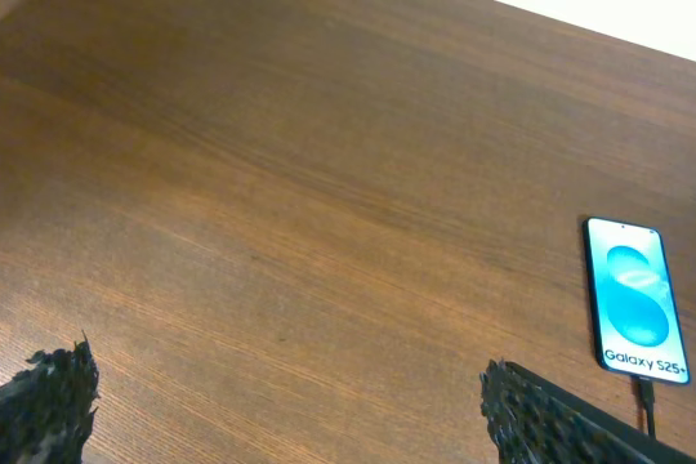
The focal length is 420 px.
remaining TCP advance to the phone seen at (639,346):
22.6 centimetres
left or right from the jaws to the phone:
Right
